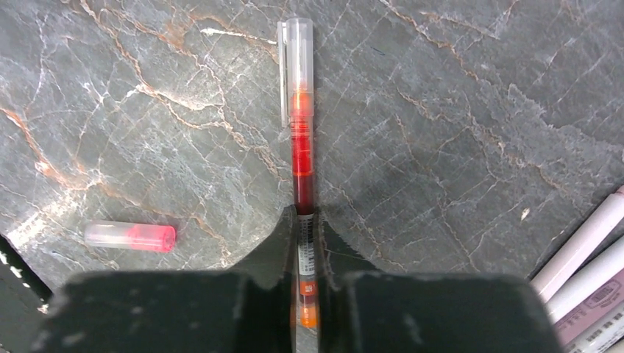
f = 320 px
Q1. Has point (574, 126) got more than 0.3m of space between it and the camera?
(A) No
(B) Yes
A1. (A) No

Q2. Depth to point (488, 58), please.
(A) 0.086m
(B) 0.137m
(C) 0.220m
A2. (B) 0.137m

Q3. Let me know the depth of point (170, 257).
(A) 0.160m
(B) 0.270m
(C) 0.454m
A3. (A) 0.160m

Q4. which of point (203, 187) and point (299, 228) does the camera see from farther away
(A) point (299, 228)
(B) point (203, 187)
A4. (B) point (203, 187)

